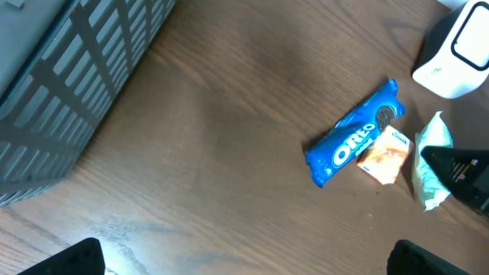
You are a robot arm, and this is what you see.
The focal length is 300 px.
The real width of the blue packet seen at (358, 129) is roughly 5 centimeters.
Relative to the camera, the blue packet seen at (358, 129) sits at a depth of 41 centimeters.
